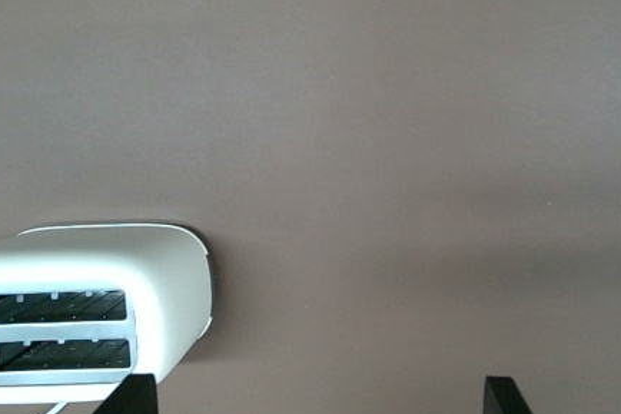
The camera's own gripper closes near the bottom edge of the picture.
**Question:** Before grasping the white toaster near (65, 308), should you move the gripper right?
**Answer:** Nope

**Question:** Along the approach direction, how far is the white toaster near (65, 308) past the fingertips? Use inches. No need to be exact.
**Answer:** 12 in

